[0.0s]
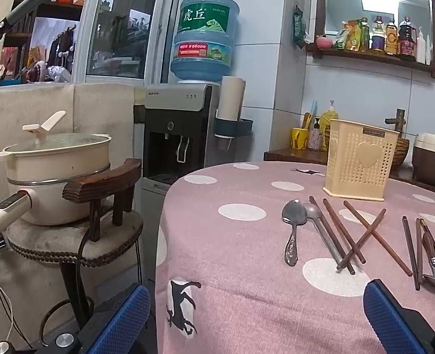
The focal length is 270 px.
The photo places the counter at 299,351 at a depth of 15.2cm.
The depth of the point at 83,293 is 61.5cm.
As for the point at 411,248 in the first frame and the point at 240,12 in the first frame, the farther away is the point at 240,12 in the first frame.
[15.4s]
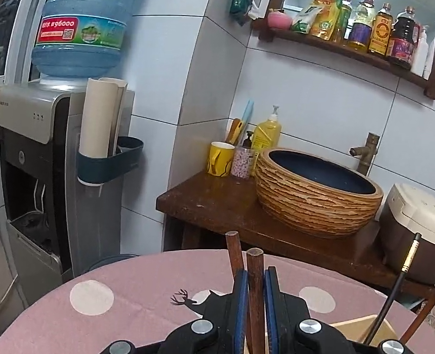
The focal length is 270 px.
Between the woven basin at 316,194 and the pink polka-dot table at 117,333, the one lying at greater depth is the woven basin.
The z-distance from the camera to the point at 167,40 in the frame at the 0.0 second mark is 115.0cm.
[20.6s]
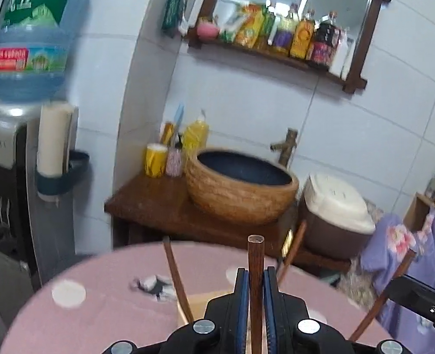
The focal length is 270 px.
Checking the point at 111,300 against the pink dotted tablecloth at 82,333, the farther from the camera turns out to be the point at 111,300.
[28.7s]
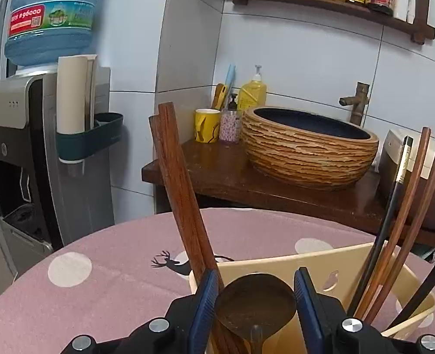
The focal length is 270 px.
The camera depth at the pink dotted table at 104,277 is 31.1cm.
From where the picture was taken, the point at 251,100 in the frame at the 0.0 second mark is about 113.8cm away.
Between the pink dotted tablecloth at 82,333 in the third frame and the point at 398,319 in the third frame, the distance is 88.0cm.
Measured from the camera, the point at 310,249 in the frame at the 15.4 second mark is 56.9cm away.
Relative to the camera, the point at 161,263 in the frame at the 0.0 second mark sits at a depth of 32.4cm.
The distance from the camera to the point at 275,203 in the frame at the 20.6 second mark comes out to 75.6cm.
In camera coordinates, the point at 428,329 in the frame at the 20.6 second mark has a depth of 62.7cm.
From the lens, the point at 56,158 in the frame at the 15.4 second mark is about 51.1cm away.
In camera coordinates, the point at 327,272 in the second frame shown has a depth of 49.4cm.
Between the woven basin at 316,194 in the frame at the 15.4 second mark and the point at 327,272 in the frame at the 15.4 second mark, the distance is 17.5cm.
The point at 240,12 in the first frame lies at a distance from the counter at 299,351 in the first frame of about 130.3cm.
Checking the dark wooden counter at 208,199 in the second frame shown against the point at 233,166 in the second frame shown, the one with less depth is the dark wooden counter at 208,199 in the second frame shown.
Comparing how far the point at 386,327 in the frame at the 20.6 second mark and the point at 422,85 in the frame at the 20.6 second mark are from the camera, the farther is the point at 422,85 in the frame at the 20.6 second mark.
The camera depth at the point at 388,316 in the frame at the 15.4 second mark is 37.5cm.
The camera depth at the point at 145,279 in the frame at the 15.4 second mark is 39.4cm.
